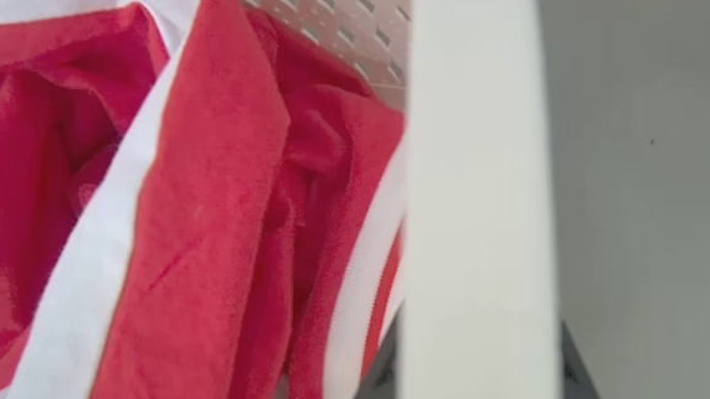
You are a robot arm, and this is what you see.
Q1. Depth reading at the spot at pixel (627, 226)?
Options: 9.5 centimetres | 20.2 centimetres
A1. 20.2 centimetres

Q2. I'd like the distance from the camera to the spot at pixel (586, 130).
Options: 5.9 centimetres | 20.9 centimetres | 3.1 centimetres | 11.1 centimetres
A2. 20.9 centimetres

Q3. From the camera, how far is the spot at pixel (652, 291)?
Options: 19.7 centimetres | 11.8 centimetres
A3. 19.7 centimetres

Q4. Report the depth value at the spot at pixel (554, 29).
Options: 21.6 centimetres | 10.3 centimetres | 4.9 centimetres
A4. 21.6 centimetres

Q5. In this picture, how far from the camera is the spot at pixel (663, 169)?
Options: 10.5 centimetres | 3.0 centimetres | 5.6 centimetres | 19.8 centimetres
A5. 19.8 centimetres

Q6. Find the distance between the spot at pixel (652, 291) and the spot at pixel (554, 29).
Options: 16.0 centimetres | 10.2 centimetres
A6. 10.2 centimetres

